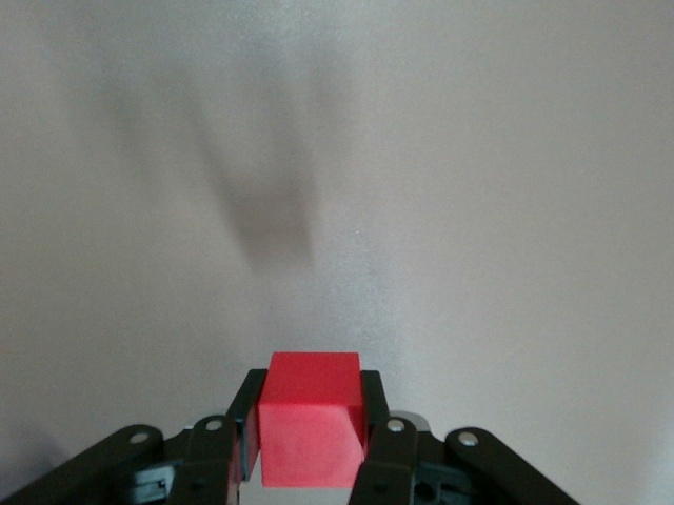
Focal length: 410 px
Question: In this picture, how far from the camera is the spot at (632, 423)?
1: 29.0 centimetres
2: 55.3 centimetres
Answer: 1: 29.0 centimetres

Question: What is the depth value of the spot at (459, 467)?
1: 27.1 centimetres
2: 44.0 centimetres
3: 16.7 centimetres
4: 10.3 centimetres
Answer: 4: 10.3 centimetres

Question: How far off is the spot at (286, 156) from whoever took this picture?
1: 21.2 centimetres
2: 34.8 centimetres
3: 57.0 centimetres
Answer: 1: 21.2 centimetres

Question: The spot at (319, 135) or the spot at (180, 405), farther from camera?
1: the spot at (180, 405)
2: the spot at (319, 135)
Answer: 1: the spot at (180, 405)

